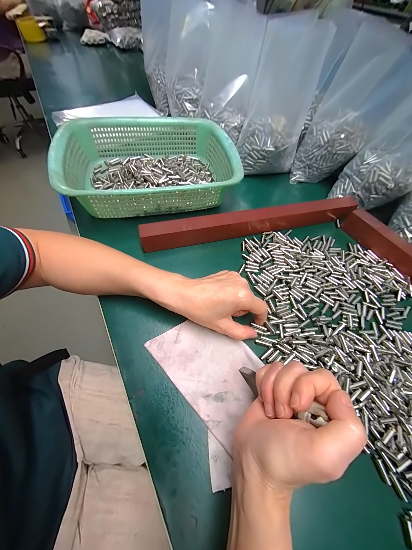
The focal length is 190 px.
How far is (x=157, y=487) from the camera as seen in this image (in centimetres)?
17.1

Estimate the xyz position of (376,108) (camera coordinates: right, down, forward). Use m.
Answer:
(0.287, -0.281, 0.320)

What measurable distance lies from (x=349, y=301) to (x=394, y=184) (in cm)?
23.0

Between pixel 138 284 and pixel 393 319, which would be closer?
pixel 138 284

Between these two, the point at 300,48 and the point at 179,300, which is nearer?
the point at 179,300

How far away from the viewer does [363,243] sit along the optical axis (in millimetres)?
345

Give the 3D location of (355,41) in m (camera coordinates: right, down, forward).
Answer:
(0.247, -0.388, 0.315)

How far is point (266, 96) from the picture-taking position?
0.38 meters

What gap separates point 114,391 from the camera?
339 mm

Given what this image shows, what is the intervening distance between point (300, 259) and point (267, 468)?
271mm

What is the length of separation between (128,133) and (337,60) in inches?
16.44

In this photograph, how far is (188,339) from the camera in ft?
0.79

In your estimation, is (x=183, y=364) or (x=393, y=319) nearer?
(x=183, y=364)

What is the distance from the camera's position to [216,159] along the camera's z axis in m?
0.40

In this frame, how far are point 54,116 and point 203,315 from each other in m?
0.61

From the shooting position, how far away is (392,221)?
0.35 metres

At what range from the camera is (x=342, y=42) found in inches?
13.36

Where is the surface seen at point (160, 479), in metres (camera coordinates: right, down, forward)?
(-0.042, 0.187, 0.174)

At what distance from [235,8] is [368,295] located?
0.52 metres

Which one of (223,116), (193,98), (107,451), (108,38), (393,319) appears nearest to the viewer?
(393,319)

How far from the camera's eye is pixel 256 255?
316 mm

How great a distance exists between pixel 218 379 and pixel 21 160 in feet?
7.83

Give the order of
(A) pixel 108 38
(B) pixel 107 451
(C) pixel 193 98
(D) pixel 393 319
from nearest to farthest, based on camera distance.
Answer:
(D) pixel 393 319
(B) pixel 107 451
(C) pixel 193 98
(A) pixel 108 38
